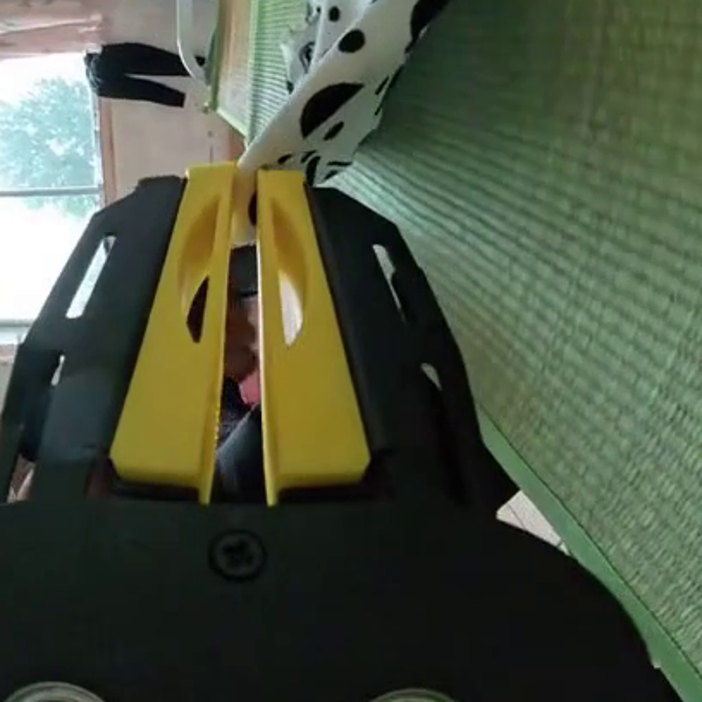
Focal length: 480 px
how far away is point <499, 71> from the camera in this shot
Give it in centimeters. 21.3 cm
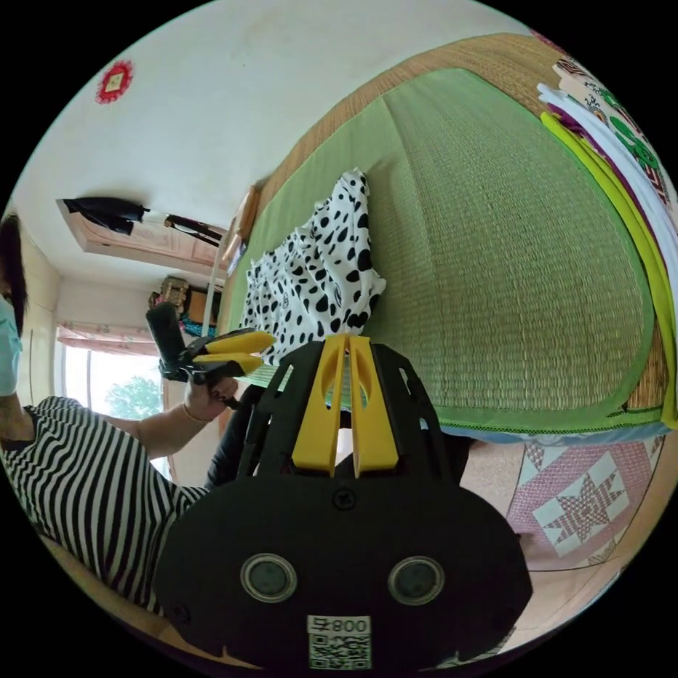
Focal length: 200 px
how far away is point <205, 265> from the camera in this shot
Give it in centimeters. 214.2 cm
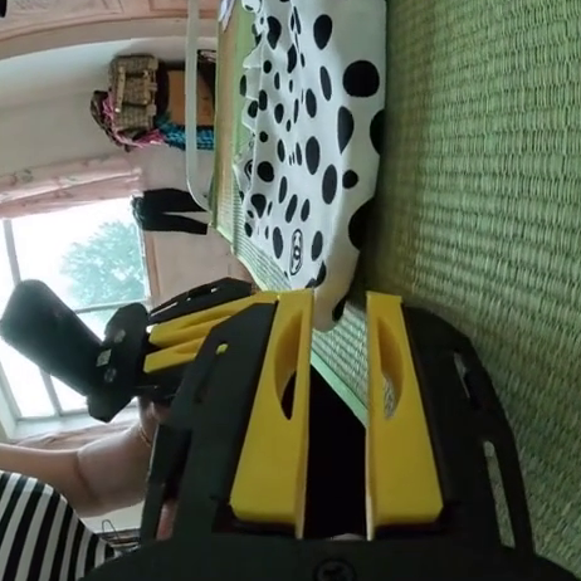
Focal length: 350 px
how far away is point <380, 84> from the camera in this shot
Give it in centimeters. 18.0 cm
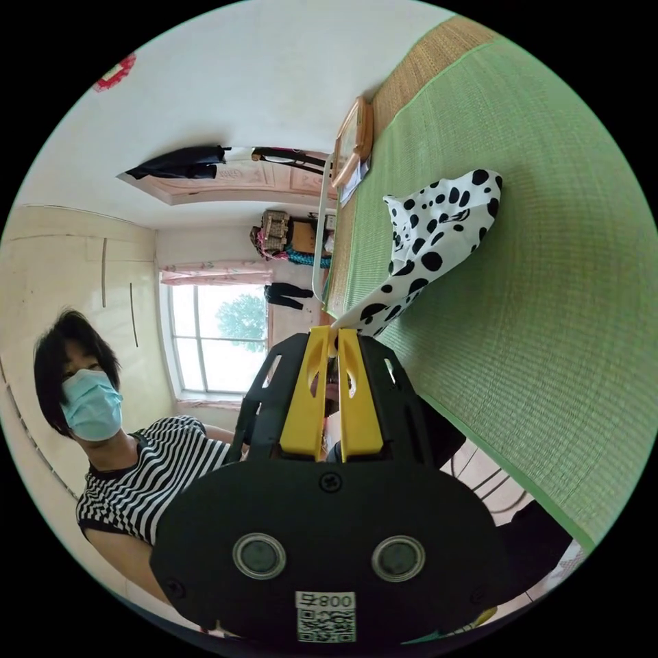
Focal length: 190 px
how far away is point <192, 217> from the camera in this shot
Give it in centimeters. 207.9 cm
